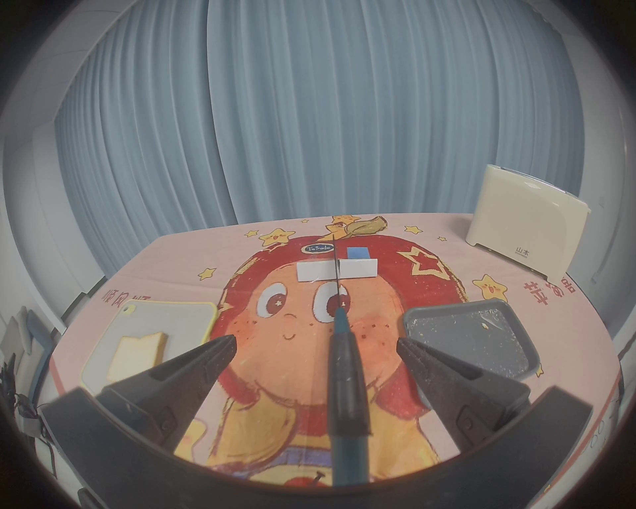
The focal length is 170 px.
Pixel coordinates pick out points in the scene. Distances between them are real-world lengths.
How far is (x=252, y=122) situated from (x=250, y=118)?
2.3cm

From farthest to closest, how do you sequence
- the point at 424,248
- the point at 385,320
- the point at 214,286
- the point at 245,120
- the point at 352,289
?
1. the point at 245,120
2. the point at 424,248
3. the point at 214,286
4. the point at 352,289
5. the point at 385,320

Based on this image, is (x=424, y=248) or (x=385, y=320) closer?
(x=385, y=320)

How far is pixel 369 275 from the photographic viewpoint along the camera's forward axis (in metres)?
0.238

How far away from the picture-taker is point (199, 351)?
63mm

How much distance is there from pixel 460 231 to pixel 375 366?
1.189 ft

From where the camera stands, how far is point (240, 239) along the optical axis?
0.393 metres

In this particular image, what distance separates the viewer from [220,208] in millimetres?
927

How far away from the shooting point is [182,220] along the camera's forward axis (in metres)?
1.039

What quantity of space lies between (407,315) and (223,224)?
3.610 feet

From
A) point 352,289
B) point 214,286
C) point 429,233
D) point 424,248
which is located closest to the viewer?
point 352,289

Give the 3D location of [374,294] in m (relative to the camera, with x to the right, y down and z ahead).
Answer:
(0.074, 0.051, 0.214)

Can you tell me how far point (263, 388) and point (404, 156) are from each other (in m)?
1.011

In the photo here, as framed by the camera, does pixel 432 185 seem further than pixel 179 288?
Yes

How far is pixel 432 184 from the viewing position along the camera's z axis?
0.831 meters

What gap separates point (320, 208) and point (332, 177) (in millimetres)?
187

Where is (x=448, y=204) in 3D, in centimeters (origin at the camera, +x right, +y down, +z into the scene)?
(79.0, -30.7, 86.9)

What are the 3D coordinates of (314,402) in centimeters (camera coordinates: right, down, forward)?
(-0.3, 12.5, 11.8)

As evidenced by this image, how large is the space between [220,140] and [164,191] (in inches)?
25.47

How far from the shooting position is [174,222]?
1.063 m

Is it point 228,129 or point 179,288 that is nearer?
point 179,288

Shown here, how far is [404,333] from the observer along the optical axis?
16.3 cm

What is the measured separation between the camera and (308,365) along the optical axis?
14.8cm
